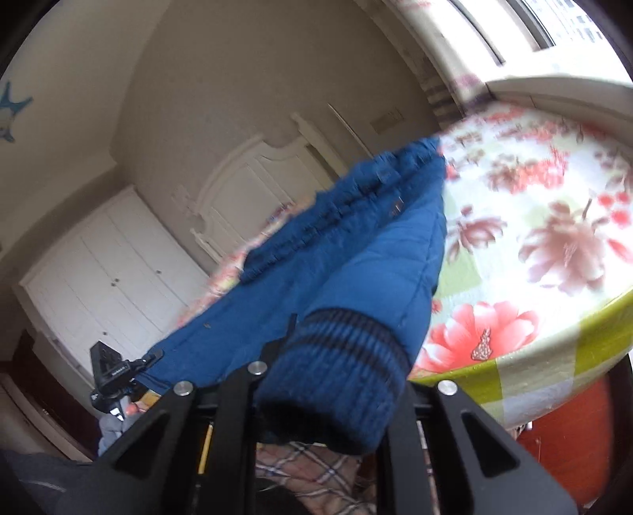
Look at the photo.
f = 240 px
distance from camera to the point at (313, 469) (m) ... 0.3
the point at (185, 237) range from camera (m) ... 2.2
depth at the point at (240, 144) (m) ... 1.4
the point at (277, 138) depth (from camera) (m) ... 1.4
